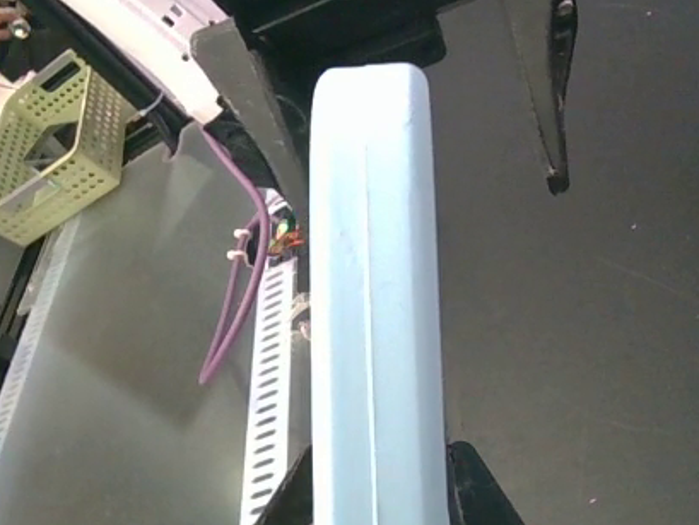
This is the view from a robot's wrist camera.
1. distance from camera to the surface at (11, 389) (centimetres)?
76.5
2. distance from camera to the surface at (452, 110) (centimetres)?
59.1
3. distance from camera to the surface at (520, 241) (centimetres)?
46.4
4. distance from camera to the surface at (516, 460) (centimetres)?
37.6
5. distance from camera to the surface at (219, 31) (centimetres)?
20.2
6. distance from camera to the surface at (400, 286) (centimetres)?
6.9
